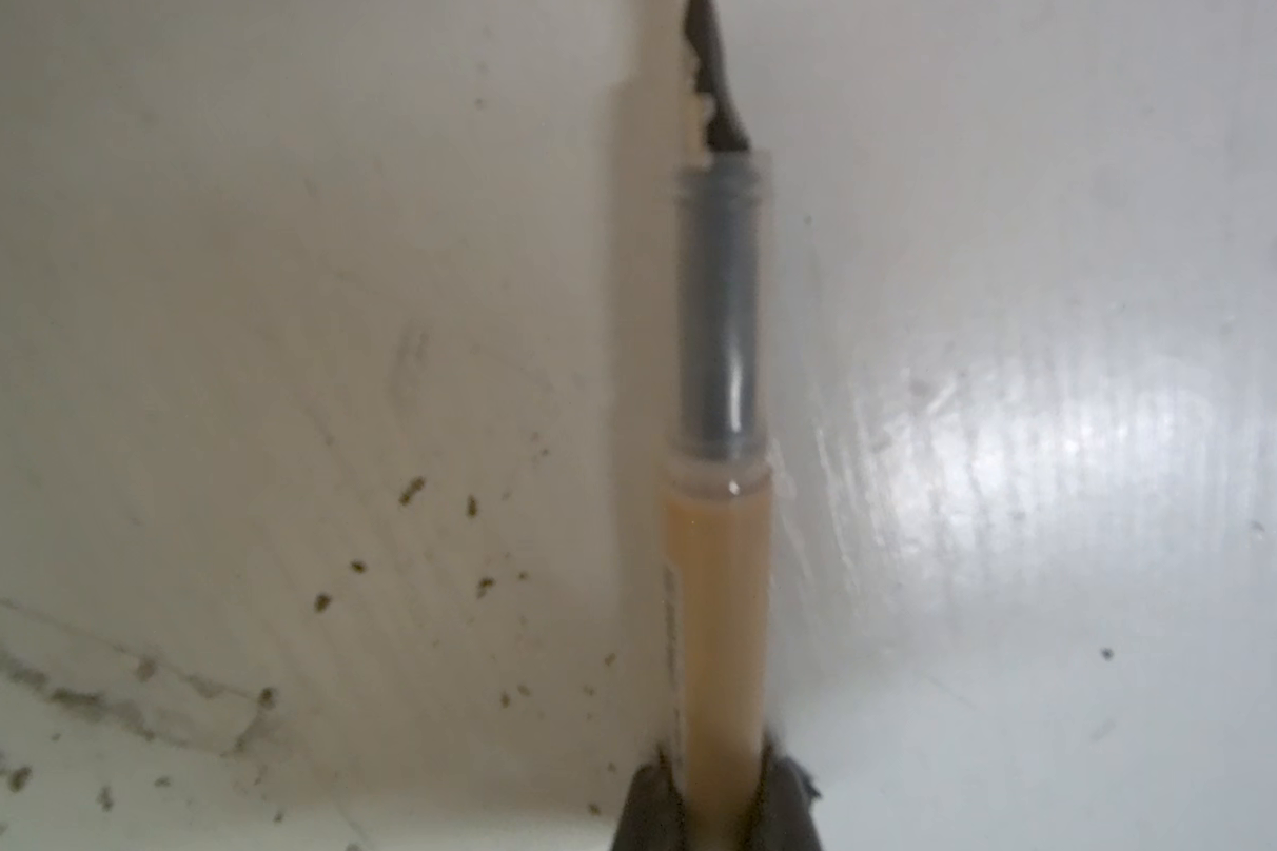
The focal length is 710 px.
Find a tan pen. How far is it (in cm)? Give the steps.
Pixel: (714, 476)
Opposite edges: (664, 490), (772, 494)
Apparent size = √((772 − 664)² + (494 − 490)²) = 108 px
Actual size ≈ 1.2 cm
Distance from the camera = focal length × actual size / apparent size = 710 × 1.2 / 108 = 7.9 cm
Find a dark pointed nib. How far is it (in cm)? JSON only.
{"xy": [701, 16], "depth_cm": 6.2}
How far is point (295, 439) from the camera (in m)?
0.08
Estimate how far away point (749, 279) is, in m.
0.07
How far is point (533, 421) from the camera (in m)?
0.08
